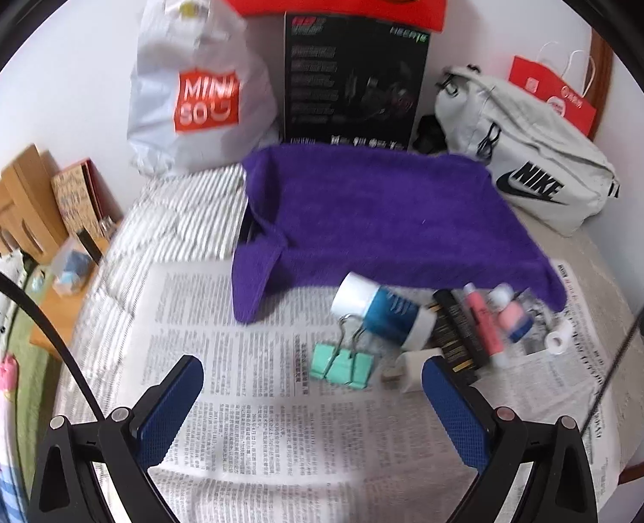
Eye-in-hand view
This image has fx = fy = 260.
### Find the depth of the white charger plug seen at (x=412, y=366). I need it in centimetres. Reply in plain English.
The depth of the white charger plug seen at (x=412, y=366) is 15.9 cm.

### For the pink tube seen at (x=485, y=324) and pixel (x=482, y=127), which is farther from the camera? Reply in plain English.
From the camera's viewpoint, the farther of the pink tube seen at (x=485, y=324) and pixel (x=482, y=127) is pixel (x=482, y=127).

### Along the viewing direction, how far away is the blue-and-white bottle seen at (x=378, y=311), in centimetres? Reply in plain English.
From where the picture was taken, the blue-and-white bottle seen at (x=378, y=311) is about 18.0 cm away.

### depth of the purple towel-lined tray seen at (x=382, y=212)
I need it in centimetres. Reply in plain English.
The purple towel-lined tray seen at (x=382, y=212) sits 29.6 cm from the camera.

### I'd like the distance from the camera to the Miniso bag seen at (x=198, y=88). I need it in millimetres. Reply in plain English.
Seen from the camera, the Miniso bag seen at (x=198, y=88) lies at a depth of 248 mm.

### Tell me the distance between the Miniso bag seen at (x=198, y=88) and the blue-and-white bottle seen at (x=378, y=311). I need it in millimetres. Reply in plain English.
The segment joining the Miniso bag seen at (x=198, y=88) and the blue-and-white bottle seen at (x=378, y=311) has a length of 323 mm.

